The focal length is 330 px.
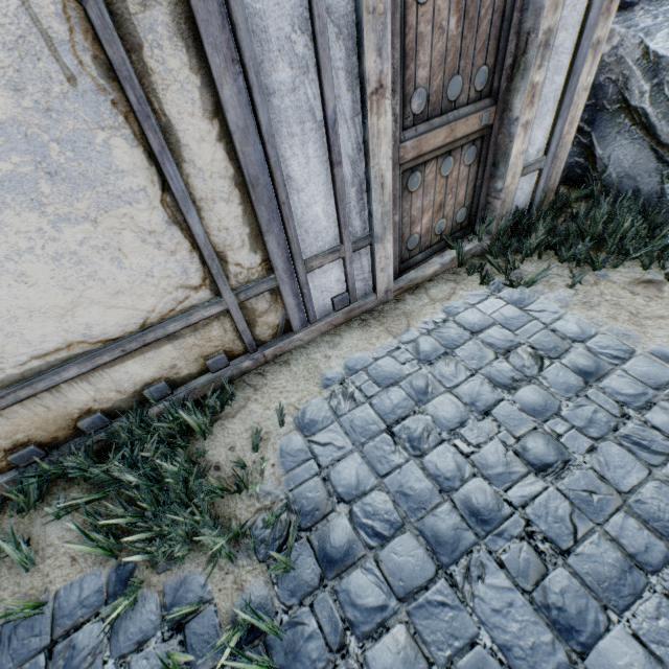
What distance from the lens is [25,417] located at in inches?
78.2

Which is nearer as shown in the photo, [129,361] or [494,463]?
[494,463]

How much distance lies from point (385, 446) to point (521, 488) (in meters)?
0.76

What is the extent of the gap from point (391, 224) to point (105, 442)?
256 centimetres

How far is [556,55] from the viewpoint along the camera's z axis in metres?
2.45

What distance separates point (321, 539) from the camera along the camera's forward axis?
176 centimetres

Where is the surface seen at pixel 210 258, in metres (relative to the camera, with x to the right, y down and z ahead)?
(-0.73, -0.45, 1.97)

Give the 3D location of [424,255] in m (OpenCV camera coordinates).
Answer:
(0.83, -0.72, 3.06)

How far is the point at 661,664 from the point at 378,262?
247 cm

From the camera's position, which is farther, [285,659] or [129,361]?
[129,361]

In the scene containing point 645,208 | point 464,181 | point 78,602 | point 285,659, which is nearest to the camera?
point 285,659

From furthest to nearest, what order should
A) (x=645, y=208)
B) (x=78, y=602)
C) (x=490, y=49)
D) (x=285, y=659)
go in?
(x=645, y=208) > (x=490, y=49) > (x=78, y=602) > (x=285, y=659)

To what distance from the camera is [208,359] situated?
240 cm

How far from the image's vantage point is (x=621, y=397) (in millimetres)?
2090

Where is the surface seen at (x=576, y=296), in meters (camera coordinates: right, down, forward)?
(1.98, -0.31, 2.74)

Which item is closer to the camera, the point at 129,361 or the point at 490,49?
the point at 129,361

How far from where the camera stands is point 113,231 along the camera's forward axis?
5.48ft

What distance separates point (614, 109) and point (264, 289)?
4033 mm

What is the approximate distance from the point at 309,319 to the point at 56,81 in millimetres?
1840

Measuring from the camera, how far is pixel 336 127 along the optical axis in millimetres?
1897

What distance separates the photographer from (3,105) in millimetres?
1257

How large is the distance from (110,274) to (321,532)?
1775mm

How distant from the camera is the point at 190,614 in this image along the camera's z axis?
162 cm
